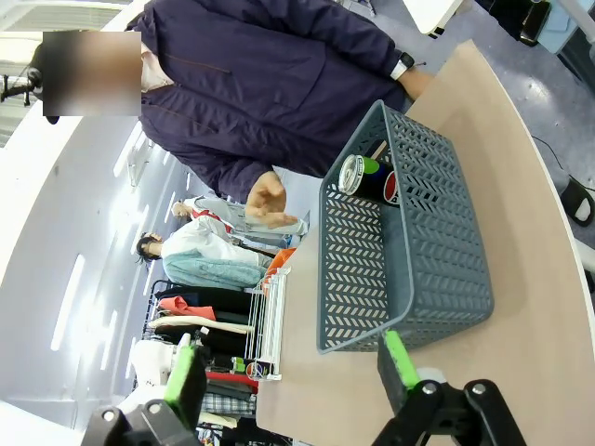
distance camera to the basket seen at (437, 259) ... 13 in
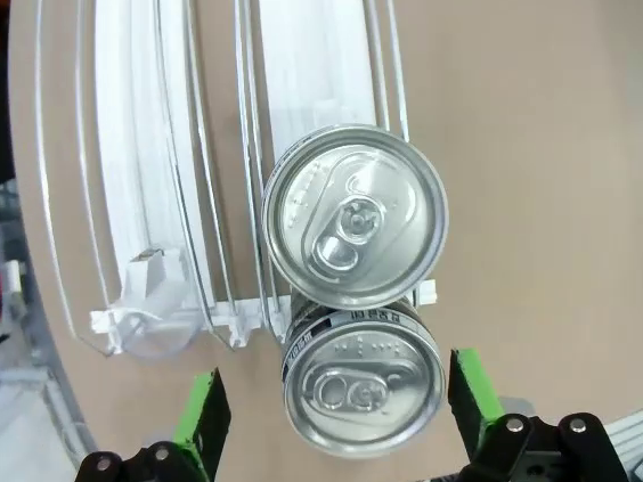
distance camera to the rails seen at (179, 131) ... 10 in
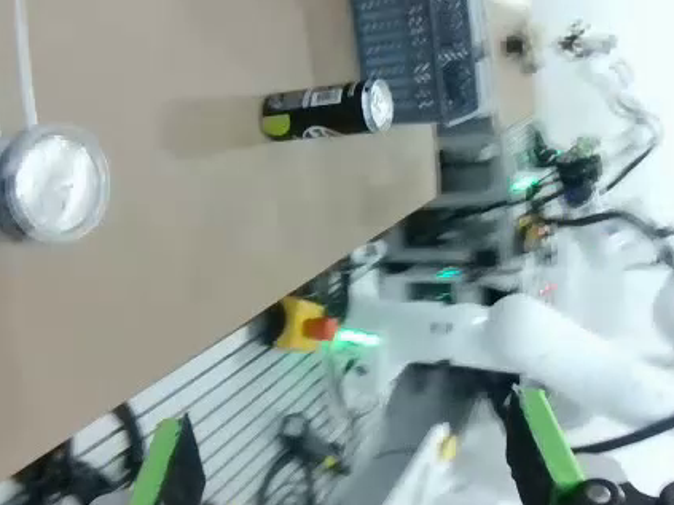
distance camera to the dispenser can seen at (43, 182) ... 9 in
